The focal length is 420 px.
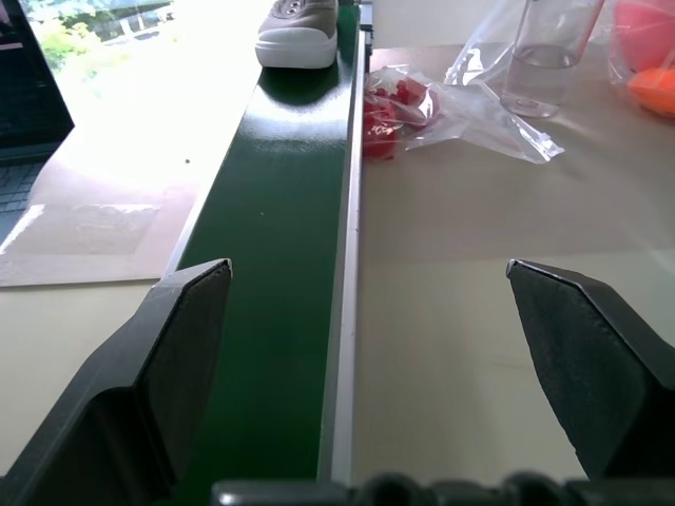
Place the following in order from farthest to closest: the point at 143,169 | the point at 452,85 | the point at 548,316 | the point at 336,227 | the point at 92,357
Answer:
the point at 452,85
the point at 143,169
the point at 336,227
the point at 548,316
the point at 92,357

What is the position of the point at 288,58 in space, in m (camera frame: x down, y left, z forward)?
(-0.150, 0.036, 0.314)

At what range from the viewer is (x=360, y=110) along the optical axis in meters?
0.275

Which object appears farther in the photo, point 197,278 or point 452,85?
point 452,85

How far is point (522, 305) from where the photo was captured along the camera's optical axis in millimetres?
98

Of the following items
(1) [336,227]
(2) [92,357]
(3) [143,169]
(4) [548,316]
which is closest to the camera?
(2) [92,357]

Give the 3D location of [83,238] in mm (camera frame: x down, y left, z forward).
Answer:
(-11, 169, 276)

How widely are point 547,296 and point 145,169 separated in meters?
0.320

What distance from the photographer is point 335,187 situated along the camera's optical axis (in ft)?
0.691

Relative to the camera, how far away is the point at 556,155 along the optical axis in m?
0.348

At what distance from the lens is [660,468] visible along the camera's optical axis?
0.061m

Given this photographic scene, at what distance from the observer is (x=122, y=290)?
24.8cm

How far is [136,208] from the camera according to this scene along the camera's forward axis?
29.6cm

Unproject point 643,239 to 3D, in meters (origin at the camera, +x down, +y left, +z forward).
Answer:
(-0.011, -0.212, 0.281)

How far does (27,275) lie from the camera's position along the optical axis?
257 mm

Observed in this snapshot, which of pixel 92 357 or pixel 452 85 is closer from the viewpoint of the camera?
pixel 92 357

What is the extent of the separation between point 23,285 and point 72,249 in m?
0.034

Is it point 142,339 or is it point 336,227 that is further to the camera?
point 336,227

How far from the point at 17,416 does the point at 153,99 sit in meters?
0.315

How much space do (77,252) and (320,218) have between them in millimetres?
178

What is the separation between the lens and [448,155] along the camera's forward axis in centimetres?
36.1

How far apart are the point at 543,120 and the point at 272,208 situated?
321 millimetres

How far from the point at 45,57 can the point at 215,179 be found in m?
0.404
